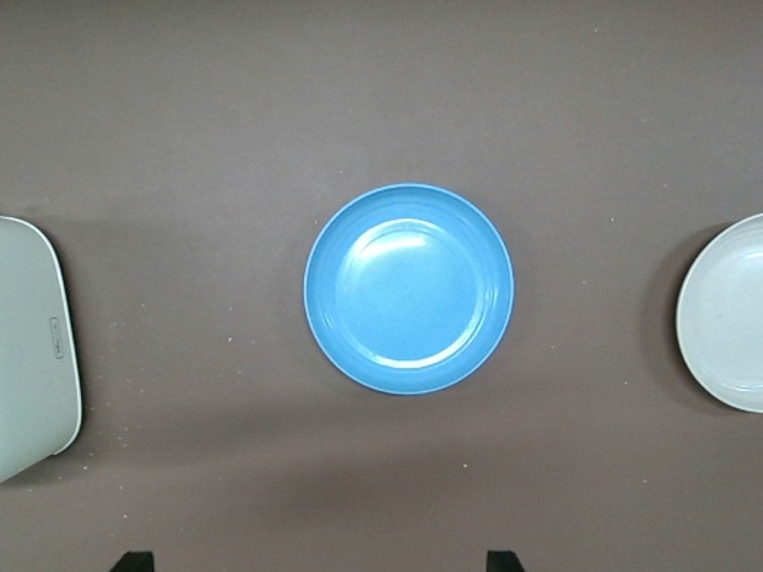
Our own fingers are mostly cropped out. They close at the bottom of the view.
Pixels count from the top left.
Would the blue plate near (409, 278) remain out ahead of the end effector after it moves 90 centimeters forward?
No
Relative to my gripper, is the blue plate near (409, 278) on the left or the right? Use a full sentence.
To reach the blue plate near (409, 278), the hand has to go right.
